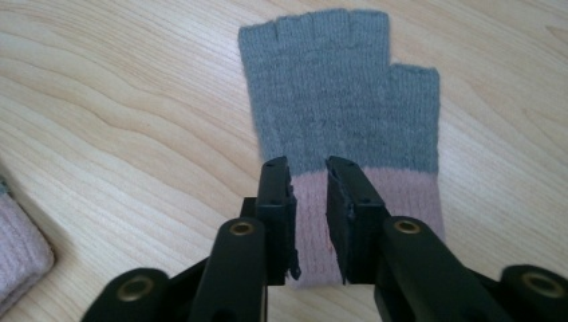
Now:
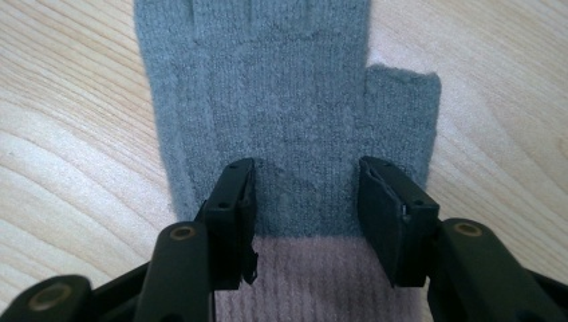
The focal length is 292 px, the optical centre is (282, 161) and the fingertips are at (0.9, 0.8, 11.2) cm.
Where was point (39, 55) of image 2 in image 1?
[172, 64]
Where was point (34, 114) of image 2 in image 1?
[165, 100]
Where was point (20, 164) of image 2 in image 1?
[154, 132]
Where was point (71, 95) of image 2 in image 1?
[191, 87]
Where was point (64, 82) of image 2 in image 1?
[187, 79]
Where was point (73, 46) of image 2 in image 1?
[194, 57]
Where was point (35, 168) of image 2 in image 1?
[163, 134]
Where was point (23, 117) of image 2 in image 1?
[158, 102]
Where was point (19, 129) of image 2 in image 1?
[154, 109]
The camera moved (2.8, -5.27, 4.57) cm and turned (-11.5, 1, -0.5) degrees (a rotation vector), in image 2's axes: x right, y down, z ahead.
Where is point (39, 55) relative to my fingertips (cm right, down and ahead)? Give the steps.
In image 1: (172, 64)
Lens distortion: small
With the camera's turn undone = (172, 64) rotated by (11.5, -1, 0.5) degrees = (157, -9)
Shift in x = 157 - 39 = 118 px
Pixels from centre = 157 - 282 = -125 px
Depth = (focal length * move right - pixels from centre * move ahead) / shift = (292 * 2.8 - (-125) * 4.57) / 118 = (817.6 - (-571.25)) / 118 = 1388.85 / 118 = 11.8 cm
Right of the camera = (x - centre x) * depth / focal length = (39 - 282) * 11.8 / 292 = -9.8 cm
Down from the camera = (y - centre y) * depth / focal length = (55 - 161) * 11.8 / 292 = -4.3 cm
From the fingertips = (right, down, depth) - fingertips = (-9.8, -4.3, 11.8) - (0.9, 0.8, 11.2) = (-10.7, -5.1, 0.6) cm
Between the fingers? no
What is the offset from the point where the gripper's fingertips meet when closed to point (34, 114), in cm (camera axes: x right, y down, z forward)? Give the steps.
In image 1: (165, 100)
Lens distortion: small
With the camera's turn undone = (165, 100) rotated by (11.5, -1, 0.5) degrees = (152, 33)
Shift in x = 152 - 34 = 118 px
Pixels from centre = 152 - 282 = -130 px
Depth = (focal length * move right - pixels from centre * move ahead) / shift = (292 * 2.8 - (-130) * 4.57) / 118 = (817.6 - (-594.1)) / 118 = 1411.7 / 118 = 12.0 cm
Right of the camera ~ -10.4 cm
Down from the camera ~ -1.9 cm
From the fingertips = (right, down, depth) - fingertips = (-10.4, -1.9, 12.0) - (0.9, 0.8, 11.2) = (-11.3, -2.7, 0.8) cm
Between the fingers? no
